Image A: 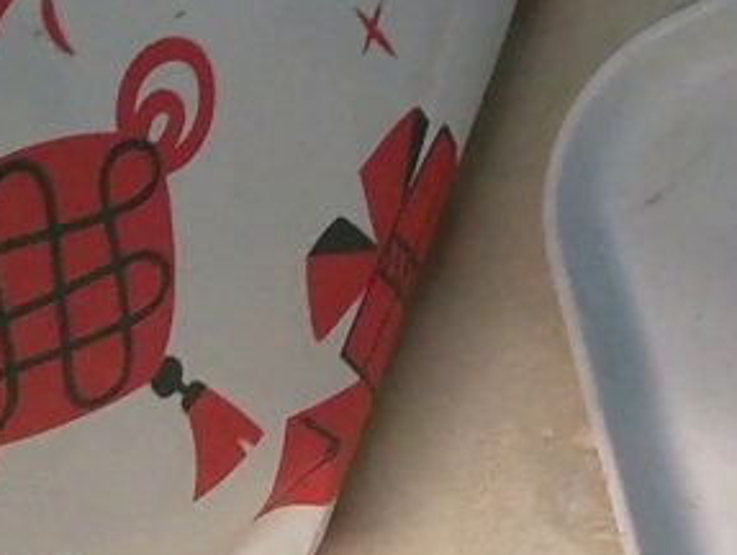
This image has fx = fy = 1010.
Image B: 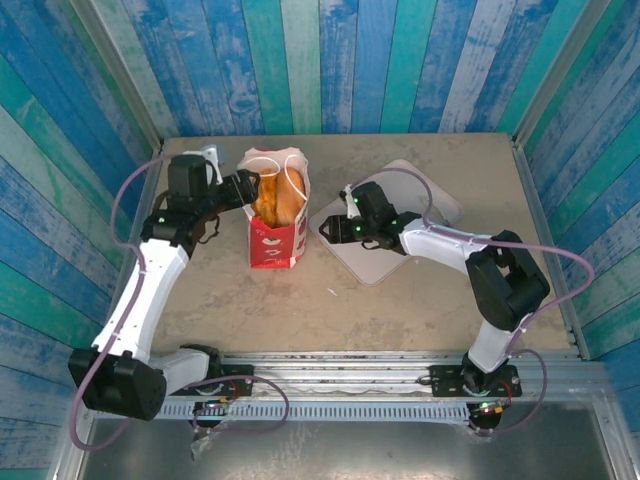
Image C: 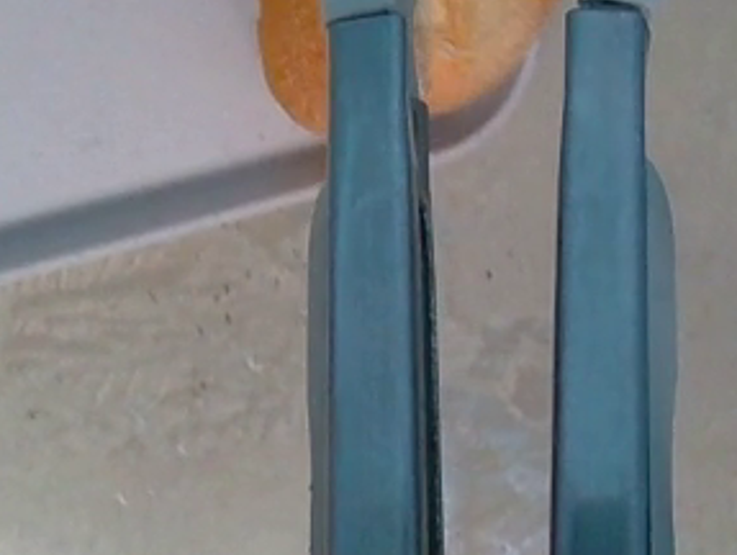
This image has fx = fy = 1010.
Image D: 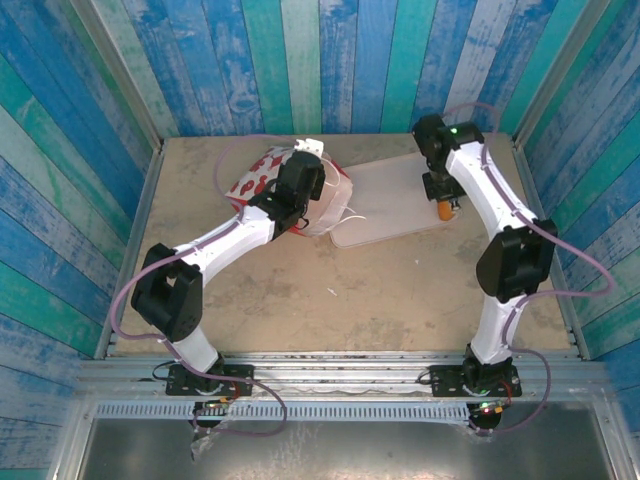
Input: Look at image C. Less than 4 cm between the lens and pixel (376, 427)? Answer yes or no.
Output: No
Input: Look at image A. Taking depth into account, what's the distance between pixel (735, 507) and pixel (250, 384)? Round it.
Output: Roughly 8 cm.
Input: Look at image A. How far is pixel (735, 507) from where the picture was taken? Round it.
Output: That's 16 cm.
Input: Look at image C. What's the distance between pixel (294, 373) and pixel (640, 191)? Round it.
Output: Somewhere around 19 cm.
